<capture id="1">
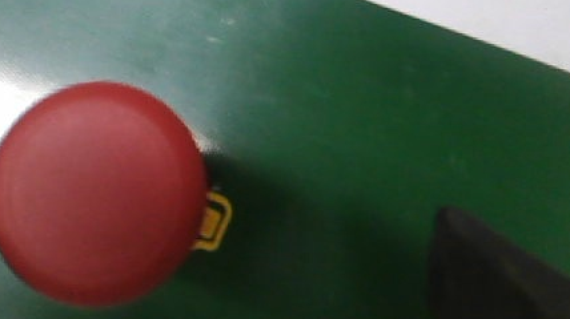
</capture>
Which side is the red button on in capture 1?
left
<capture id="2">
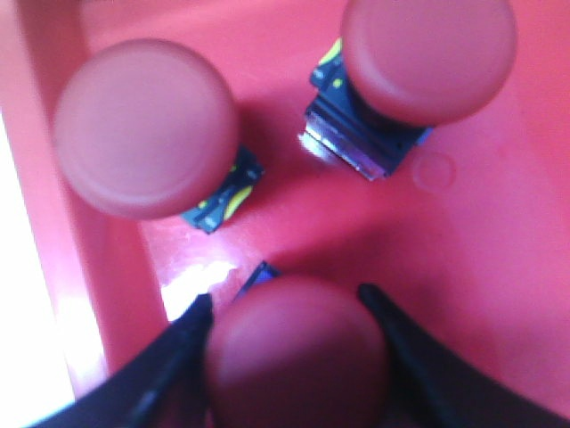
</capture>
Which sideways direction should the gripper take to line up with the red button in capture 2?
right
